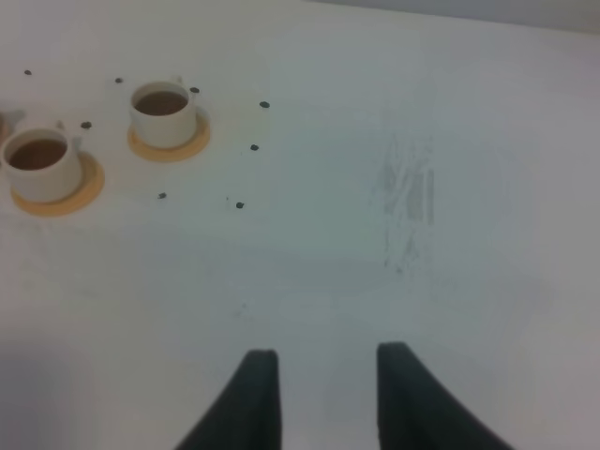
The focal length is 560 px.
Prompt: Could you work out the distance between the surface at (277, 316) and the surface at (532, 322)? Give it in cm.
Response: The estimated distance from the surface at (532, 322) to the surface at (277, 316) is 17.1 centimetres.

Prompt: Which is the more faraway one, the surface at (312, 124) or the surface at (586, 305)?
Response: Between the surface at (312, 124) and the surface at (586, 305), the greater distance from the camera belongs to the surface at (312, 124).

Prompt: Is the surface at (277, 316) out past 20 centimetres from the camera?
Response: Yes.

